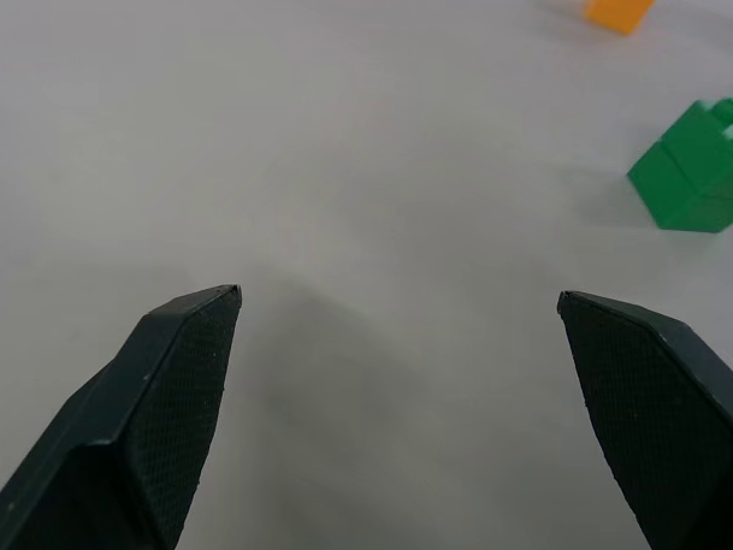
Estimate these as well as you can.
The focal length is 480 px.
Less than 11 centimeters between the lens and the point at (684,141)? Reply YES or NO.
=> NO
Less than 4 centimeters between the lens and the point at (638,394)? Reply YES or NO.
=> NO
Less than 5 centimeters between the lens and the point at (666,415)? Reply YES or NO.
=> NO
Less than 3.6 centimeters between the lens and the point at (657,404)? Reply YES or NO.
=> NO
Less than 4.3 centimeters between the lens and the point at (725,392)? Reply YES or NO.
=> NO
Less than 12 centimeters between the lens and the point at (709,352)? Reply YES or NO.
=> YES
